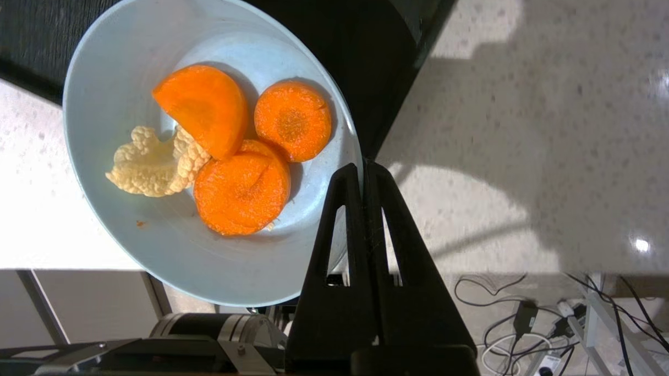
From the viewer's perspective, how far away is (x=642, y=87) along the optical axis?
0.172 meters

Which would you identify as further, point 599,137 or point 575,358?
point 575,358

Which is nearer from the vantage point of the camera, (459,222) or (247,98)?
(247,98)

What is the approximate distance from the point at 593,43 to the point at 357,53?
11.3cm

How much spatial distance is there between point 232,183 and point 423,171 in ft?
0.357

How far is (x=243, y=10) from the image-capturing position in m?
0.124

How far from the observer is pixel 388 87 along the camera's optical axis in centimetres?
19.0

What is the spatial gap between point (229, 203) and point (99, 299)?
1.250m

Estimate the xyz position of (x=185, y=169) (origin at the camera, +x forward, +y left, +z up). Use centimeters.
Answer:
(15.7, 6.6, 0.8)

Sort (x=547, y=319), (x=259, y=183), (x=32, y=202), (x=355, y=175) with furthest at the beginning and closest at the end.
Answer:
(x=547, y=319)
(x=32, y=202)
(x=259, y=183)
(x=355, y=175)

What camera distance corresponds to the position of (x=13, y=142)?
0.244 metres

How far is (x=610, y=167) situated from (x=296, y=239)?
0.170 metres

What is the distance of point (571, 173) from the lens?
7.58 inches

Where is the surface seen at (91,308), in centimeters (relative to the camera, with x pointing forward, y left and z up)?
(111.7, 77.3, -38.4)

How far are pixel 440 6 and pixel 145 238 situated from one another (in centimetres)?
17.5

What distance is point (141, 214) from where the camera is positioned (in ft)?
0.535

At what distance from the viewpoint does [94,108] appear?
14.3 cm

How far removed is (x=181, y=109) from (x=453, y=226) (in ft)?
0.531

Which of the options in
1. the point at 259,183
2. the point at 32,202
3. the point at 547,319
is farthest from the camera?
the point at 547,319

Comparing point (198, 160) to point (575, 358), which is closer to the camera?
point (198, 160)

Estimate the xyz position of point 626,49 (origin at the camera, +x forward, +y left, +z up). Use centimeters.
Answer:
(16.7, -13.9, 6.6)

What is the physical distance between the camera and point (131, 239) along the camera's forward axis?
0.157 metres

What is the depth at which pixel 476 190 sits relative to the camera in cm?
20.5
